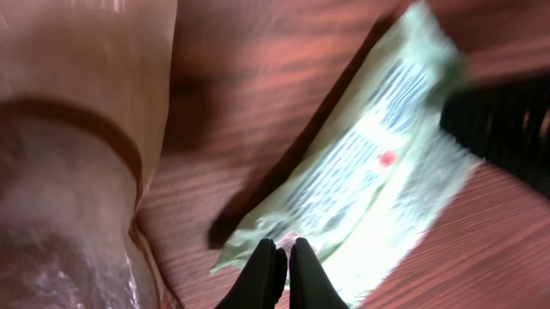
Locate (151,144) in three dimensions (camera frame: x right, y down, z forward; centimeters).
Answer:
(-4.3, -0.4, 9.5)

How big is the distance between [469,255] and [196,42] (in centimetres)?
21.7

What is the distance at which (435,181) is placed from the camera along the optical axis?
0.448ft

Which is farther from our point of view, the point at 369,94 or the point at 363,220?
the point at 363,220

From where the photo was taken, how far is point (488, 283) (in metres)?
0.213

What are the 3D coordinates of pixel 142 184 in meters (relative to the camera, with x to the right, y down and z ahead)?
(-0.046, 0.010, 0.096)

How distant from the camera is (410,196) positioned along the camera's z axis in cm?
13.8

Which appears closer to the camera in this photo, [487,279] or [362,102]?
[362,102]

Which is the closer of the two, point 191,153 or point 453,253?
point 191,153

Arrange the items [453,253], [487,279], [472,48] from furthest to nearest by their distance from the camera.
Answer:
[487,279] → [453,253] → [472,48]

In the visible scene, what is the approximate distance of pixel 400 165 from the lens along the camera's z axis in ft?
0.409

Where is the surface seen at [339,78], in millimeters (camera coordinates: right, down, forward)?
(26, -31, 114)

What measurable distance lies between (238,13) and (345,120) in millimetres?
55

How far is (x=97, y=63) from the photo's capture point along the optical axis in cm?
7.8

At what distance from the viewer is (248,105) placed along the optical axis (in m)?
0.107

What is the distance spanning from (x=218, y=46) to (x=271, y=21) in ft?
0.069

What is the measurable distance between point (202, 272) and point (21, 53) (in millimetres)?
107

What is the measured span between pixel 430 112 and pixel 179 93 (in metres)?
0.103

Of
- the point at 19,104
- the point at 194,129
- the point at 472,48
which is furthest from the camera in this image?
the point at 472,48

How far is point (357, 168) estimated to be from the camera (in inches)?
4.53

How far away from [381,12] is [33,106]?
0.392ft

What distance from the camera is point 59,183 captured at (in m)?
0.079

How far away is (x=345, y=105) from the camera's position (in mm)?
111
